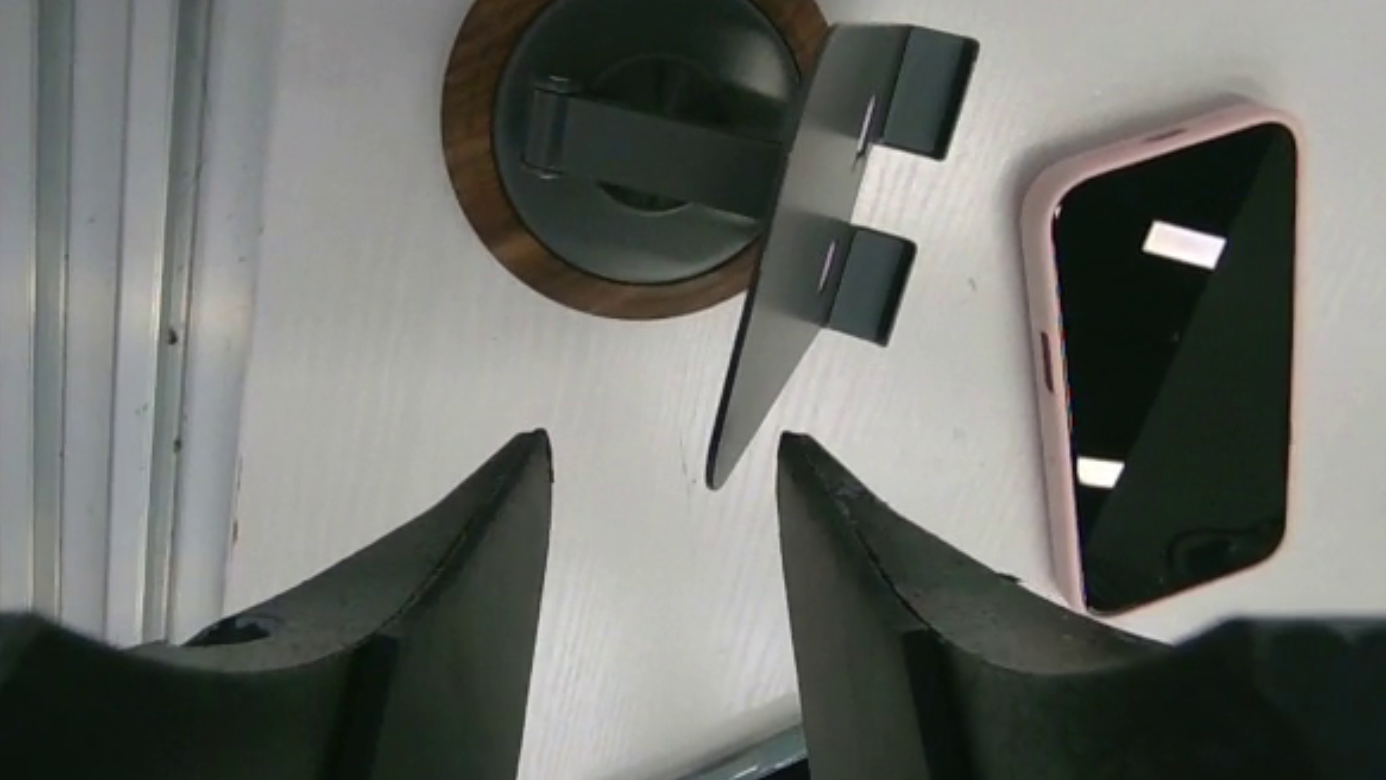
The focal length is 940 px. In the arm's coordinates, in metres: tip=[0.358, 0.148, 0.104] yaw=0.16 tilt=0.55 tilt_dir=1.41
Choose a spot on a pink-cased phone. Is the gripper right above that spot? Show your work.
Pink-cased phone: at (1056, 181)
Going straight down, the gripper lands at: (601, 292)
Gap right in the image: about 0.116 m
Gap up in the image: about 0.023 m
Image right, in the arm's axes = (cos(yaw), sin(yaw)) = (cos(0.16), sin(0.16)) = (0.987, 0.159)
Image up, in the arm's axes = (-sin(yaw), cos(yaw)) = (-0.159, 0.987)
Move = gap right * image right + gap up * image up = 0.116 * (0.987, 0.159) + 0.023 * (-0.159, 0.987) = (0.111, 0.041) m
Goal = tip + move = (0.358, 0.148) + (0.111, 0.041) = (0.469, 0.189) m
Distance to move = sqrt(0.111^2 + 0.041^2) = 0.118 m
Lined up (within 0.02 m)? 0.118 >= 0.02, so no
